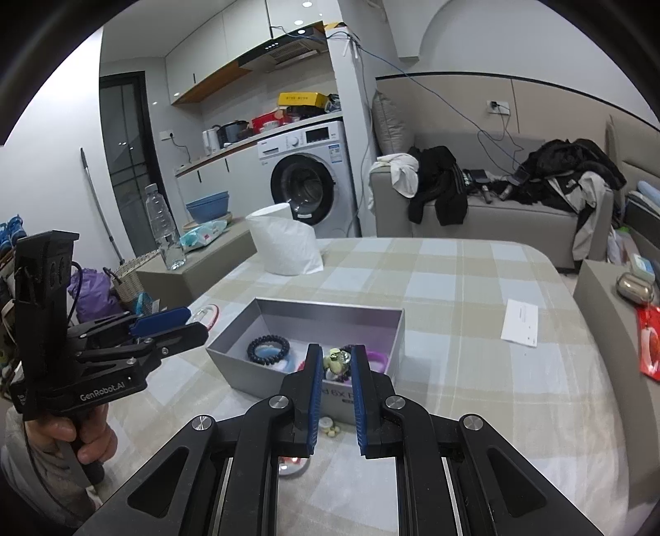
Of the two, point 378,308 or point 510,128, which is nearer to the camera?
point 378,308

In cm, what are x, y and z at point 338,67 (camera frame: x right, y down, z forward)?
(0.0, -122.1, 102.8)

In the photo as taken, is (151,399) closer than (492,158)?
Yes

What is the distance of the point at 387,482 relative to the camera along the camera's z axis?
15.1 centimetres

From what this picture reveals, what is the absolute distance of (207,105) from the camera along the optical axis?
1908mm

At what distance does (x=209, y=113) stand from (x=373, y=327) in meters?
2.873

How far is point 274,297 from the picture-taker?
1.402ft

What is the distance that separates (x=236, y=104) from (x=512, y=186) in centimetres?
238.3

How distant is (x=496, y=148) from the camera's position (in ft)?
3.821

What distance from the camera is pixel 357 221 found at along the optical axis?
1.538 m

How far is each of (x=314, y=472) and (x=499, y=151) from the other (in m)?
1.722

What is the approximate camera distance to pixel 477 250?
446mm

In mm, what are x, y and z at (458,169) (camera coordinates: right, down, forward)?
(670, -655, 1198)

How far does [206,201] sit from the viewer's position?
719 millimetres

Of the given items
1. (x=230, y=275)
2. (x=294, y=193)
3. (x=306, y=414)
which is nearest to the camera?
(x=306, y=414)

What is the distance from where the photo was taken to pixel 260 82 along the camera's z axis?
5.443ft

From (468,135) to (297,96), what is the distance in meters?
1.130
